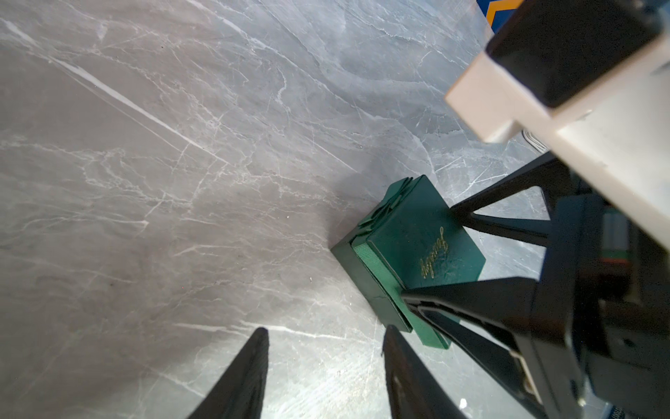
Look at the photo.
Query: Robot self-check: advance 0.043 m in gripper direction; still short of the lid at 417,239? Yes or no?
Result: yes
Query: How much lateral travel brings the tool tip in line with the lid at 417,239? Round it. Reply in plain English.
Result: It comes to 0.06 m to the right.
